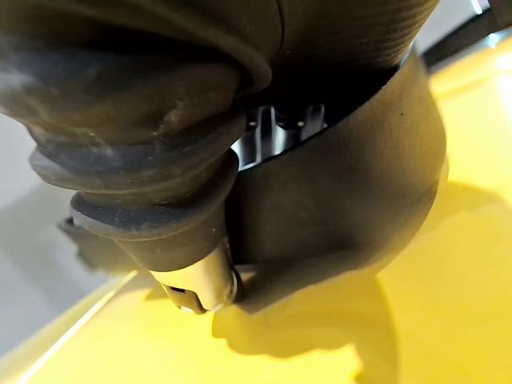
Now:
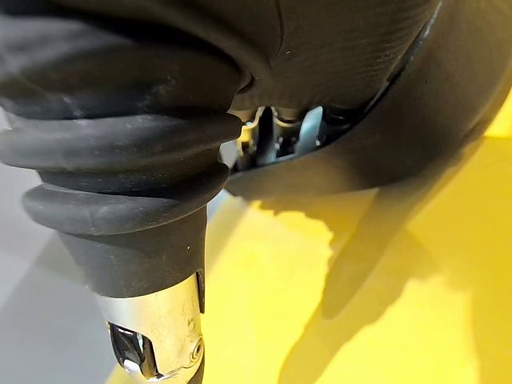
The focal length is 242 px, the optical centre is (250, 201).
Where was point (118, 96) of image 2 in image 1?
on the gripper
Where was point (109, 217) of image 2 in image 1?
moved
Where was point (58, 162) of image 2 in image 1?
on the gripper
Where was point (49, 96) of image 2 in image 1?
on the gripper
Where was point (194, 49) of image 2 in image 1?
on the gripper
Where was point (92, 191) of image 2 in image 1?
on the gripper
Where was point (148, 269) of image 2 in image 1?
on the gripper
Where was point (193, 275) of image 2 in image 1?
on the gripper
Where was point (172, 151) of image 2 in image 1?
on the gripper
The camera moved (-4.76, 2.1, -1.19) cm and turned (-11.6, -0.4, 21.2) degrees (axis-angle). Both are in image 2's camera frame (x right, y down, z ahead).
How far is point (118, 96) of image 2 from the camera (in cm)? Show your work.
Match in image 1: it moves with the camera, so can't triangulate
Depth ≈ 4.3 cm
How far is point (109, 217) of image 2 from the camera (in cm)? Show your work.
Match in image 1: it moved, so can't triangulate
Depth ≈ 5.2 cm
